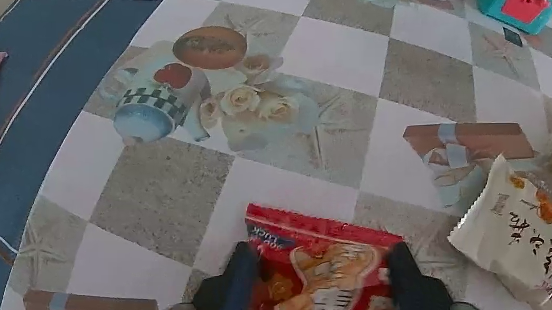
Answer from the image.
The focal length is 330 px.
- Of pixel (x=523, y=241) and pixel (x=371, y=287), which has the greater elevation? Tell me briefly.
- The one that's higher is pixel (x=371, y=287).
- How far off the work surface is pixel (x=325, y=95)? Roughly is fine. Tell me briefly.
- Pixel (x=325, y=95) is 0.00 m above the work surface.
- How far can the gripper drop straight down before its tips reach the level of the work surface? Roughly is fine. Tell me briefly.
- The tool tip's height over the work surface is 0.02 m.
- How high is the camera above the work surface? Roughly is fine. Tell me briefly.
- The camera is 0.15 m above the work surface.
